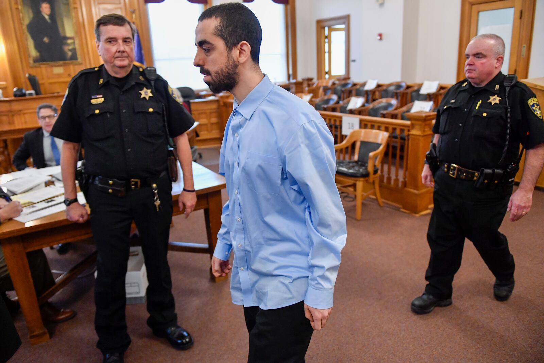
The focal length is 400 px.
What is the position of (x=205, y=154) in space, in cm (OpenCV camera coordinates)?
(-118, -48, 703)

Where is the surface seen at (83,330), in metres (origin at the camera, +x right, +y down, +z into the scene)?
(-1.12, 0.88, 2.36)

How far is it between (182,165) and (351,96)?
715cm

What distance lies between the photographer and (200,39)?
3.30 feet

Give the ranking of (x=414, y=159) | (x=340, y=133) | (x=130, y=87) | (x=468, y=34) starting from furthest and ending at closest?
(x=468, y=34) → (x=340, y=133) → (x=414, y=159) → (x=130, y=87)

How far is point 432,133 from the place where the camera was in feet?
12.1

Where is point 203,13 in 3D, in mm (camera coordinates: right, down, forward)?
(-174, -428, 1011)

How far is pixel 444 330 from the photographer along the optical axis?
218 cm

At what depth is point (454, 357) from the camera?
1967 mm

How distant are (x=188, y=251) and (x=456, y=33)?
761 cm

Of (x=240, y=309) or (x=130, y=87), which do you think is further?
(x=240, y=309)

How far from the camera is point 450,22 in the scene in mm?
8117

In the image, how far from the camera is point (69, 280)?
2475 millimetres

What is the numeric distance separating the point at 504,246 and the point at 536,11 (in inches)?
251

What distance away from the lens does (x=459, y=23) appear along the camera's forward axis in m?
7.92

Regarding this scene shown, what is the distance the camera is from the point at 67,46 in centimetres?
873

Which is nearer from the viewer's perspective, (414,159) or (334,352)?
(334,352)

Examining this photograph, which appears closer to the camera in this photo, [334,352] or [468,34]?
[334,352]

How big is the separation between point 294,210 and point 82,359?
1730 millimetres

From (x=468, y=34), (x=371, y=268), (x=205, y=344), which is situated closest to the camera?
(x=205, y=344)

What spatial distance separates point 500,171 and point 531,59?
6.29 metres

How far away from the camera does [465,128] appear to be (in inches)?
80.2

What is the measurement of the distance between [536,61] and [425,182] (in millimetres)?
6044
